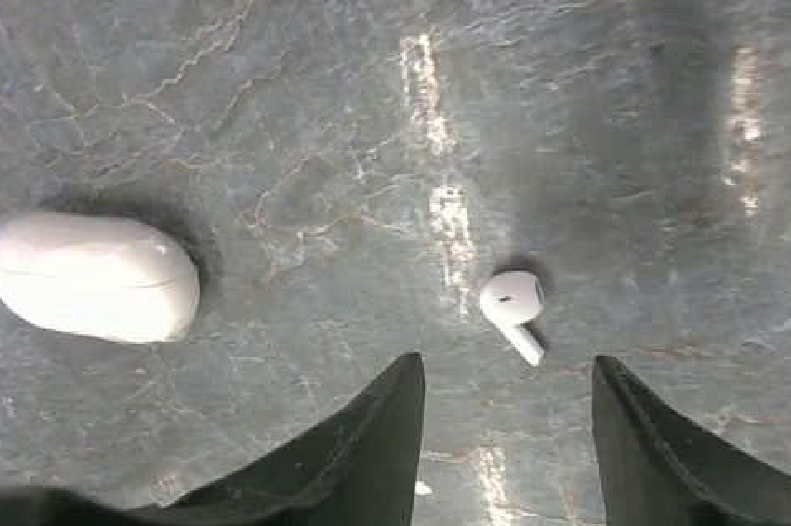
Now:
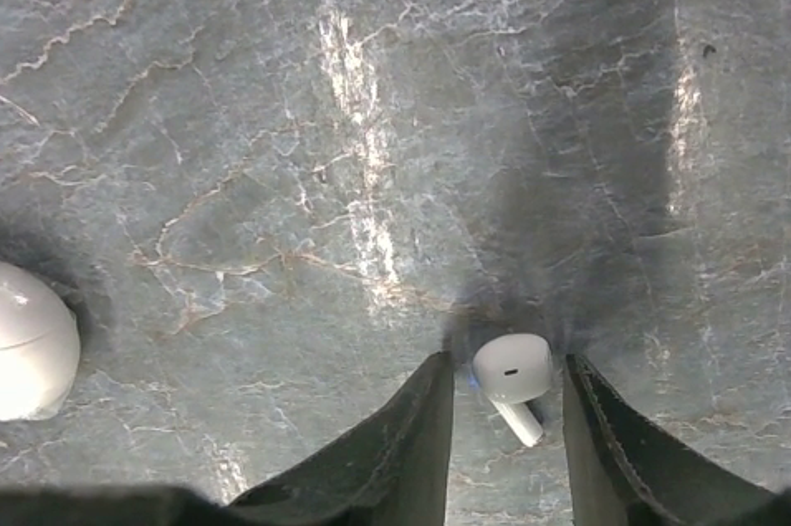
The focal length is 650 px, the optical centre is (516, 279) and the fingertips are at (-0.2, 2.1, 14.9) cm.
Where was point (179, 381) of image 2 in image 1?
[270, 319]
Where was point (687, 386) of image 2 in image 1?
[661, 321]
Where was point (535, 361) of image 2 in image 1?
[525, 290]
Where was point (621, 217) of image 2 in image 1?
[598, 182]
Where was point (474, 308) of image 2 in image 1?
[489, 258]
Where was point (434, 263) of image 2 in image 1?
[457, 222]
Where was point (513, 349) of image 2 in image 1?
[508, 281]
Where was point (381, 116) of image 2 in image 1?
[415, 110]
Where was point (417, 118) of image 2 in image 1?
[441, 110]
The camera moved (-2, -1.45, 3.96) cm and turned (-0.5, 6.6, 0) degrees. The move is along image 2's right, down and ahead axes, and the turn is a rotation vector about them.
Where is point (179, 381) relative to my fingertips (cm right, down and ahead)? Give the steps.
Match in image 1: (270, 319)
Lens distortion: small
Corrected for the turn = (270, 319) rotated by (0.5, -6.6, 0) degrees = (180, 315)
Disparity in y = 315 - 381 = -66 px
Pixels from centre = 315 - 279 = 36 px
Depth = (focal length · move down - pixels from centre · move ahead) / disparity = (650 · (-1.45) - 36 · 3.96) / (-66) = (-942.5 - 142.56) / (-66) = -1085.06 / (-66) = 16.4 cm
Right of the camera = (x - centre x) · depth / focal length = (179 - 516) · 16.4 / 650 = -8.5 cm
Down from the camera = (y - centre y) · depth / focal length = (381 - 279) · 16.4 / 650 = 2.6 cm
Offset = (right, down, depth) - fingertips = (-8.5, 2.6, 16.4) - (-0.2, 2.1, 14.9) = (-8.3, 0.5, 1.5) cm
If I closed now, would that point be between the fingertips? no
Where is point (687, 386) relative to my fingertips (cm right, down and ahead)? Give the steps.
Match in image 1: (661, 321)
Lens distortion: small
Corrected for the turn = (661, 321) rotated by (0.5, -6.6, 0) degrees = (584, 315)
Disparity in x = 584 - 687 = -103 px
Pixels from centre = 584 - 516 = 68 px
Depth = (focal length · move right - pixels from centre · move ahead) / disparity = (650 · (-2) - 68 · 3.96) / (-103) = (-1300 - 269.28) / (-103) = -1569.28 / (-103) = 15.2 cm
Right of the camera = (x - centre x) · depth / focal length = (687 - 516) · 15.2 / 650 = 4.0 cm
Down from the camera = (y - centre y) · depth / focal length = (386 - 279) · 15.2 / 650 = 2.5 cm
Offset = (right, down, depth) - fingertips = (4.0, 2.5, 15.2) - (-0.2, 2.1, 14.9) = (4.2, 0.4, 0.3) cm
If I closed now, would that point be between the fingertips? maybe
